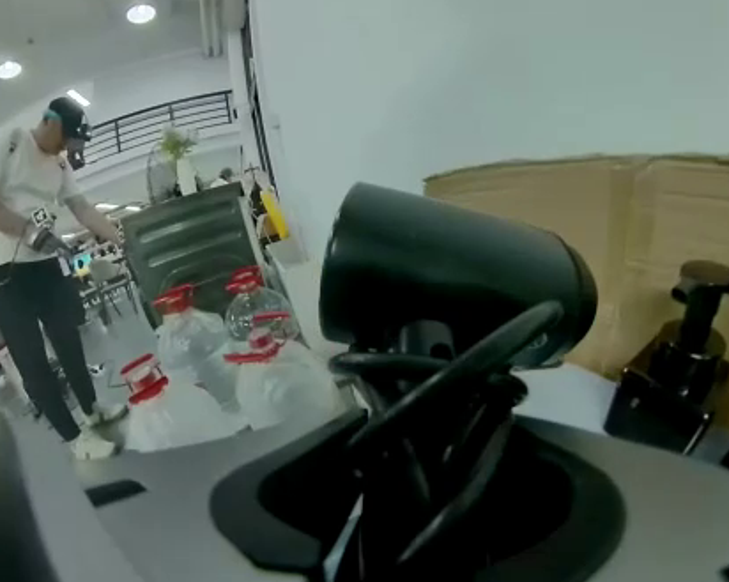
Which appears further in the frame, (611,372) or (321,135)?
(321,135)

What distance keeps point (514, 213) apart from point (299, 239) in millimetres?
1558

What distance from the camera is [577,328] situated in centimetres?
9.2

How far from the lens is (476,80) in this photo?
0.818 feet

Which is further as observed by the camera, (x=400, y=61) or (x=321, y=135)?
(x=321, y=135)

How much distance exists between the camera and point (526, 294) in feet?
0.300

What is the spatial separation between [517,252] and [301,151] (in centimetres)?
117.0

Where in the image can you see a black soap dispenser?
[676,363]

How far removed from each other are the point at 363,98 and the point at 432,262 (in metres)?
0.556

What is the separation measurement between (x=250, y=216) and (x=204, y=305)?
0.380 metres

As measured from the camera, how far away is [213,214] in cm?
95.2

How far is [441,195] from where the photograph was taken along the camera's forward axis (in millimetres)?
360

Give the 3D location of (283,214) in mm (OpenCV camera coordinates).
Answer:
(-582, -533, 1870)

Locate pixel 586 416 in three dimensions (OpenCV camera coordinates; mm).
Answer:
(176, 107, 161)

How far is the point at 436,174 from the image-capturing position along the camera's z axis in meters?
0.361

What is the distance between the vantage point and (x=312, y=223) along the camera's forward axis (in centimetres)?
124.6

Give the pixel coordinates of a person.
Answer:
(27,271)

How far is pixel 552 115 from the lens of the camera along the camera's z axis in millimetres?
188

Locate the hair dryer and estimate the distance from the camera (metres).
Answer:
(452, 271), 0.094 metres

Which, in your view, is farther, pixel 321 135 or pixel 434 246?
pixel 321 135
